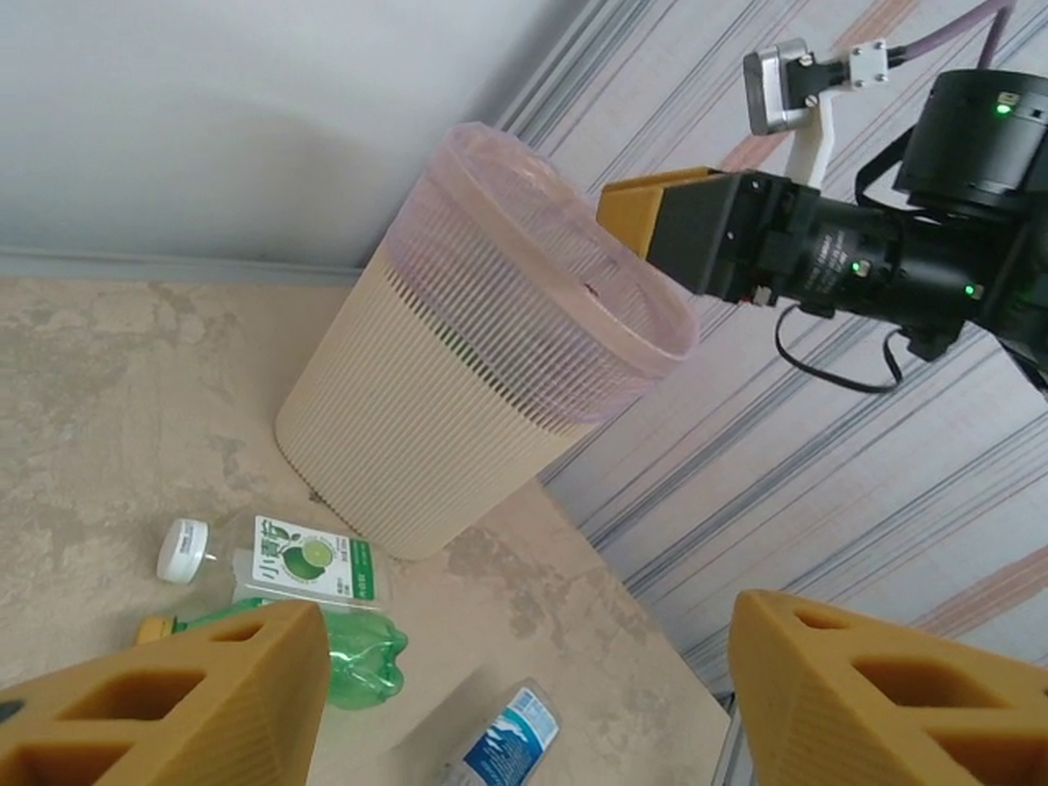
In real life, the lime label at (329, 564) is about 89mm long.
